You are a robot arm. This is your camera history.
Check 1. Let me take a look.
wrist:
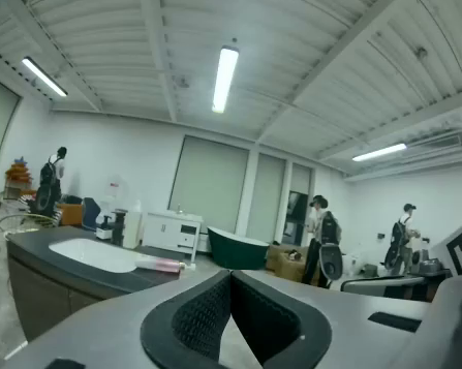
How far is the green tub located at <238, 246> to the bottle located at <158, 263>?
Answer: 2.30m
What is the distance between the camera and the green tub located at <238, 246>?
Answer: 2.69m
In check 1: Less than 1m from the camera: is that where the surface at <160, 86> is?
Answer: Nope
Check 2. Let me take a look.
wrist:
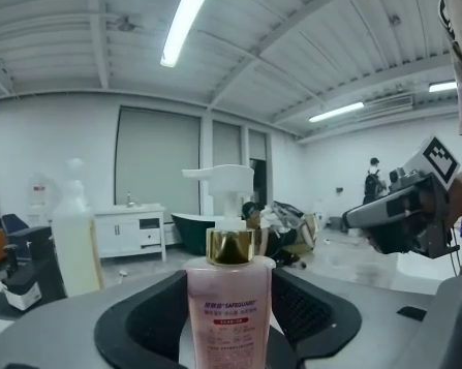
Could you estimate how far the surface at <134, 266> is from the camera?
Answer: 1.80m
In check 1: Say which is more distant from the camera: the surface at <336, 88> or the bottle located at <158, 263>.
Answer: The surface at <336, 88>
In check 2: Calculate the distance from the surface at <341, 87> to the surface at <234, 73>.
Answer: 2.00m
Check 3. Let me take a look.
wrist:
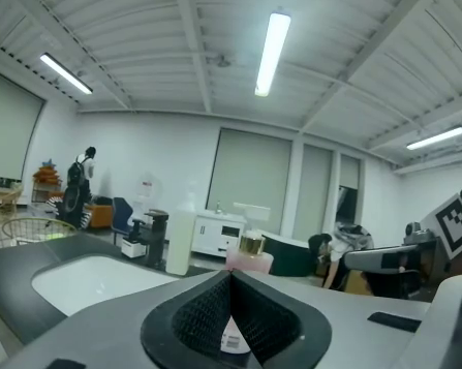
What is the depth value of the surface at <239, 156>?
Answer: 3.28m
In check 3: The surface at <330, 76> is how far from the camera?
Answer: 1.57m
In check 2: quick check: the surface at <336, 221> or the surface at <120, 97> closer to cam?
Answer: The surface at <120, 97>
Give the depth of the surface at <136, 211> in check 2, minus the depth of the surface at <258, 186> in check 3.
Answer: -1.27m
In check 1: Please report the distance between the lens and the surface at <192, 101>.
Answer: 2.82m
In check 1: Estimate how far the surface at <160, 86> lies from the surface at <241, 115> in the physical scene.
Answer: 1.62m
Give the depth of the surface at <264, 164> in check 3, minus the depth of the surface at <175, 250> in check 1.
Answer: 0.66m
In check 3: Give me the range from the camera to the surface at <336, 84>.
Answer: 1.81m
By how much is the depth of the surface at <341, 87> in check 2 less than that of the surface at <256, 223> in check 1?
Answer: 1.29m
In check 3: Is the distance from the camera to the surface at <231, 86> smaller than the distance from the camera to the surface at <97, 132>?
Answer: Yep
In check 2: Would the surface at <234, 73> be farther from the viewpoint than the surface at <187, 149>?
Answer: Nope
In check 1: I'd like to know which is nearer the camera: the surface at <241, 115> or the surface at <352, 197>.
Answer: The surface at <241, 115>
